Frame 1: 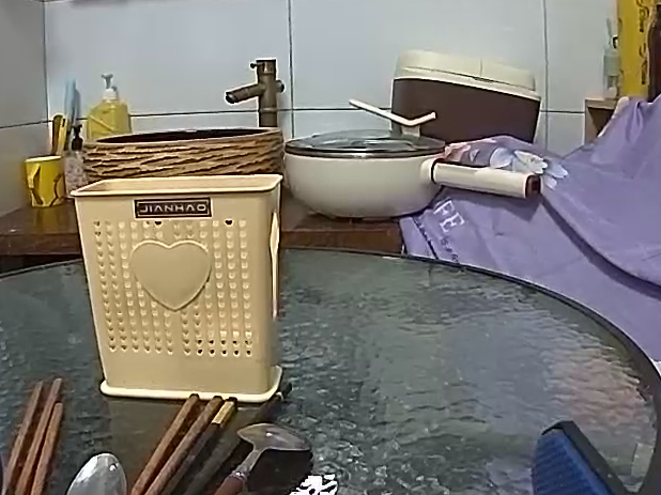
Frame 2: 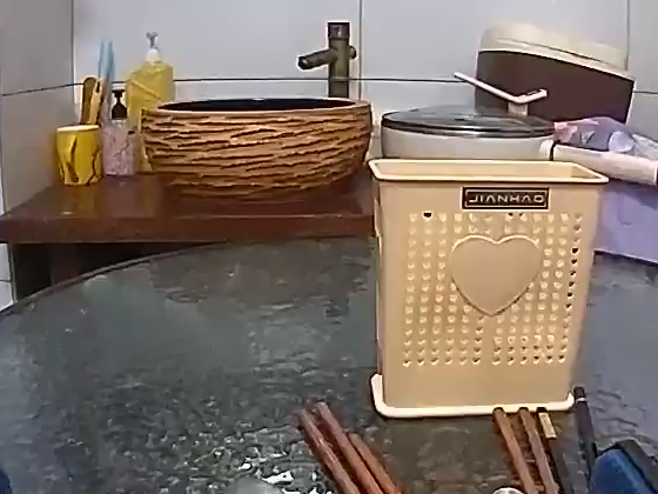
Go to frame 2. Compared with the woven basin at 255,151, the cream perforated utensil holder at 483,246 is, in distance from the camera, closer.
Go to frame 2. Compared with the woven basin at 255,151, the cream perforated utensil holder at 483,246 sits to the right in the photo.
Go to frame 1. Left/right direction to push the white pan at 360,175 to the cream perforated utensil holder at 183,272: left.
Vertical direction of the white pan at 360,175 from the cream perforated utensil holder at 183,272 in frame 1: up
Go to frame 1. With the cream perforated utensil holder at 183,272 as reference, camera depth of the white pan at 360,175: farther.
